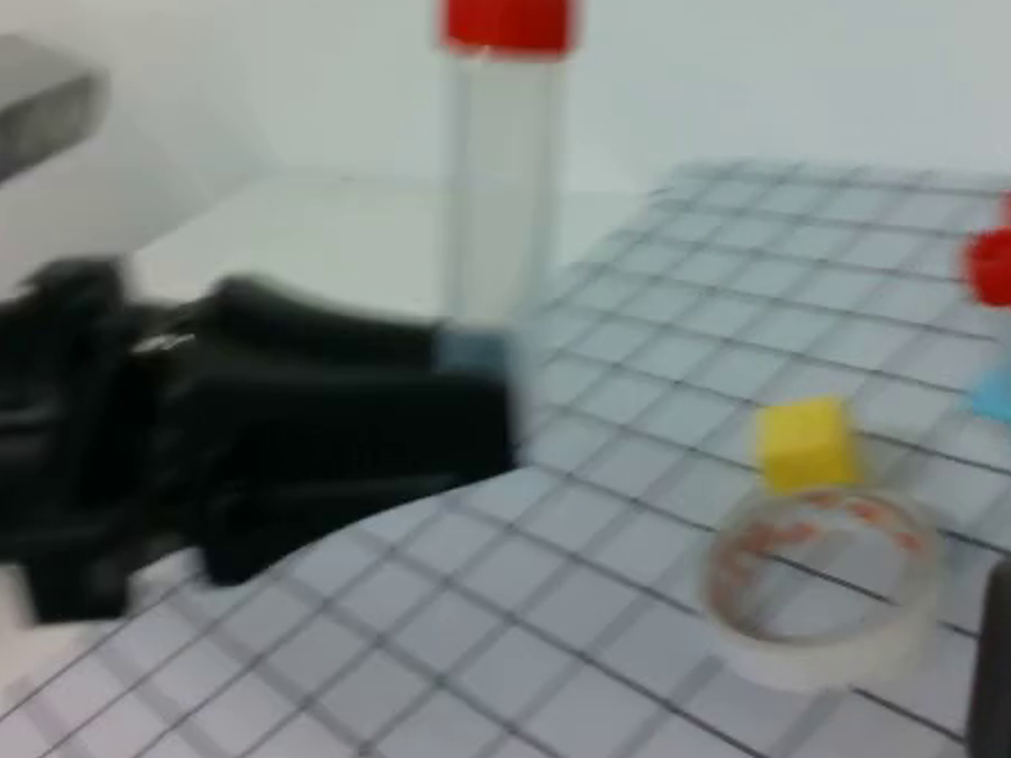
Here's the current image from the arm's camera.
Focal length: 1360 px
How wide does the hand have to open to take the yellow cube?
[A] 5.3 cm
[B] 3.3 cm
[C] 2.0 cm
B
